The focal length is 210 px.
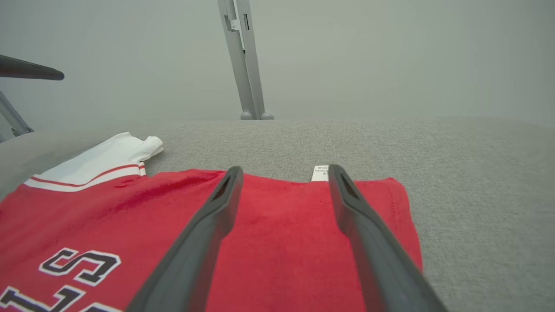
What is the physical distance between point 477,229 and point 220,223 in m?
0.192

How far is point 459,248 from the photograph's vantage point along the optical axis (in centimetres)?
14.8

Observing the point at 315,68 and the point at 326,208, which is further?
the point at 315,68

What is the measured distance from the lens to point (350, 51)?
1.749ft

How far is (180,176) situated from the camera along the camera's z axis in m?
0.200

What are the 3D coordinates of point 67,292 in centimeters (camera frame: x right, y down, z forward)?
(-15.1, 9.8, 14.3)

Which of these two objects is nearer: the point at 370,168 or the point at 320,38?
the point at 370,168

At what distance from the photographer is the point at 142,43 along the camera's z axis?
24.04 inches

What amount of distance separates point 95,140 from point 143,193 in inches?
9.22

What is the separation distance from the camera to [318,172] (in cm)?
21.7

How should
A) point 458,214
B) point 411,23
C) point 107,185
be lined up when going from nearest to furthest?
point 458,214
point 107,185
point 411,23

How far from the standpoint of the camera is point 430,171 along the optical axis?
0.694ft

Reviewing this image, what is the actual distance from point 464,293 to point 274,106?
592 mm

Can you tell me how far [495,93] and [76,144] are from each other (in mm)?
928

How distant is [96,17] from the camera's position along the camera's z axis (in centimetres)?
58.4

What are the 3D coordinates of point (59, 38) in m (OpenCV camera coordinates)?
(-0.691, -0.370, 0.635)

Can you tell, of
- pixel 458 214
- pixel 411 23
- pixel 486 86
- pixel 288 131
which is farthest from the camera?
pixel 486 86

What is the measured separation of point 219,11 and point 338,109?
41.2cm

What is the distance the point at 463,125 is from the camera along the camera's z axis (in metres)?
0.288

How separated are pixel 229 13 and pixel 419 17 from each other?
450 millimetres

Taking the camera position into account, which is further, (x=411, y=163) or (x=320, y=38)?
(x=320, y=38)

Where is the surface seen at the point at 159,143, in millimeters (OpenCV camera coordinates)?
(-153, -15, 275)

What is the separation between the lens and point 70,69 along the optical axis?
0.694 meters
